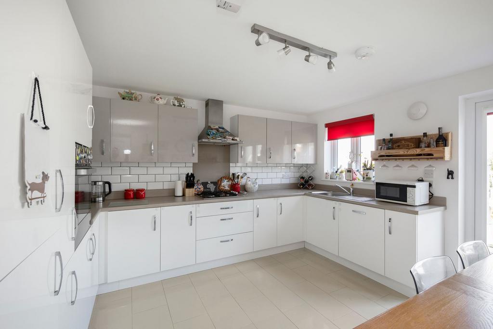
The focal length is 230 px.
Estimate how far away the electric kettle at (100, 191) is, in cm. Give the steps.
Edge pixels: (101, 180), (101, 202)
Physical span ≈ 26.0 cm
Span in pixels = 202 - 180 = 22 px
Depth = focal length * physical span / span in pixels = 230 * 26.0 / 22 = 271.8 cm
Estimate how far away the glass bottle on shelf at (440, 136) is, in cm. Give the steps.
Edge pixels: (440, 127), (440, 147)
Physical span ≈ 22.6 cm
Span in pixels = 147 - 127 = 20 px
Depth = focal length * physical span / span in pixels = 230 * 22.6 / 20 = 259.9 cm
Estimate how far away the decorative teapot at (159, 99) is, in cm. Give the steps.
Edge pixels: (149, 97), (167, 101)
Physical span ≈ 24.0 cm
Span in pixels = sqrt((167 - 149)^2 + (101 - 97)^2) = 18 px
Depth = focal length * physical span / span in pixels = 230 * 24.0 / 18 = 306.7 cm
